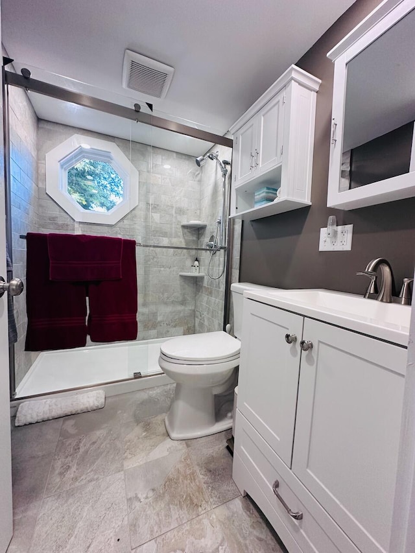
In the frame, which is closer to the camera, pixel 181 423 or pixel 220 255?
pixel 181 423

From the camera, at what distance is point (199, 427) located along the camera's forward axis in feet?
4.53

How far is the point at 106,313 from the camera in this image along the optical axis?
4.96 feet

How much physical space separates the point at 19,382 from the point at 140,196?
5.87ft

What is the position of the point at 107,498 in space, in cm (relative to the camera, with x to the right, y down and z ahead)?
(-44, 98, 100)

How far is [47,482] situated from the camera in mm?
1068

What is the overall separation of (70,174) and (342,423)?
240 cm

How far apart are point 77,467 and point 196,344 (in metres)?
0.85

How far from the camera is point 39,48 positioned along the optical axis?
1.38 meters

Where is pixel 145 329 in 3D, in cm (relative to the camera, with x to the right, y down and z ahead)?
(-62, 54, 227)

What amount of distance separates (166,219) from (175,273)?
1.91 ft

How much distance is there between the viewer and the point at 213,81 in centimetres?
156

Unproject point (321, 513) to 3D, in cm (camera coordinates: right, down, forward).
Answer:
(32, 67, 64)

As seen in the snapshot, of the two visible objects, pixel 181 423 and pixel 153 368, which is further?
pixel 153 368

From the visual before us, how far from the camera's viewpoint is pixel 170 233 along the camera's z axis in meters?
2.41

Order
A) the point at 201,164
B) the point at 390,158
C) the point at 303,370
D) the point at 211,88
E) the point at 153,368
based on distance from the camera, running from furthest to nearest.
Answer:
1. the point at 201,164
2. the point at 153,368
3. the point at 211,88
4. the point at 390,158
5. the point at 303,370

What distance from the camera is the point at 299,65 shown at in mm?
1384

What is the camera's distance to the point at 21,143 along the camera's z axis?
1.60m

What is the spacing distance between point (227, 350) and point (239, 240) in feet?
3.17

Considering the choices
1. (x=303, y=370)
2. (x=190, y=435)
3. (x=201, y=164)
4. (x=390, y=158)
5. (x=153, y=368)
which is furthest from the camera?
(x=201, y=164)

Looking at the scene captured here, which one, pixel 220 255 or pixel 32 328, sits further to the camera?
pixel 220 255

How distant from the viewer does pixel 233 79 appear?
154 centimetres

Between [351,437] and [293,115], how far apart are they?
139 centimetres
